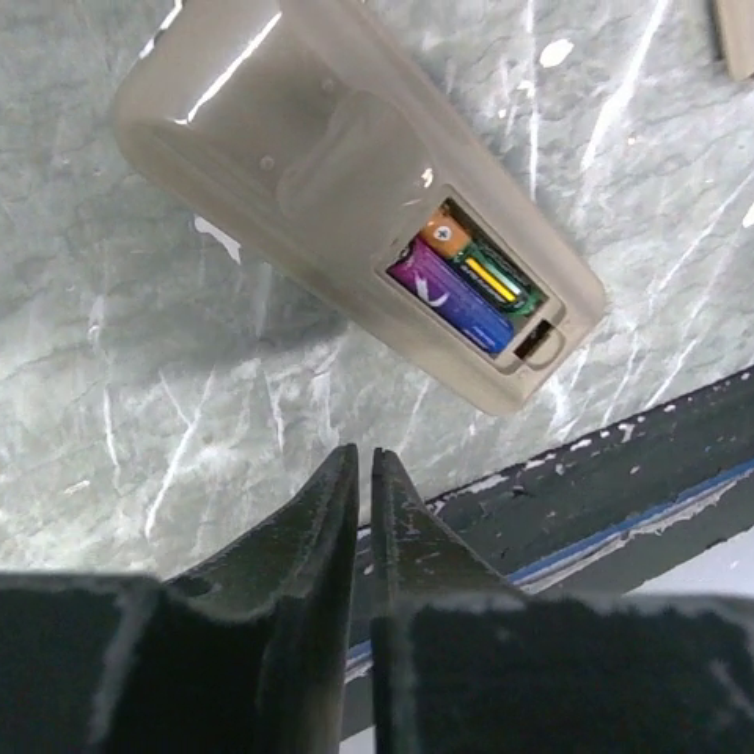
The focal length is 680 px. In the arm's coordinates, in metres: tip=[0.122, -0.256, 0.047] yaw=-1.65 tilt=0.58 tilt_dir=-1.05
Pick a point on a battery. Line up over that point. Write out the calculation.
Battery: at (420, 270)
Where the gripper would land: (300, 376)
Offset right in the picture ≈ 0.022 m
Offset up in the picture ≈ 0.035 m
Picture right, in the arm's axes = (cos(yaw), sin(yaw)) = (cos(-1.65), sin(-1.65)) = (-0.079, -0.997)
Picture up, in the arm's axes = (-sin(yaw), cos(yaw)) = (0.997, -0.079)
Move = offset right × picture right + offset up × picture up = 0.022 × (-0.079, -0.997) + 0.035 × (0.997, -0.079) = (0.033, -0.025) m
Goal = tip + move = (0.122, -0.256) + (0.033, -0.025) = (0.155, -0.281) m
Distance to move = √(0.033² + (-0.025)²) = 0.041 m
Lined up to begin with (within 0.02 m)? 0.041 ≥ 0.02, so no
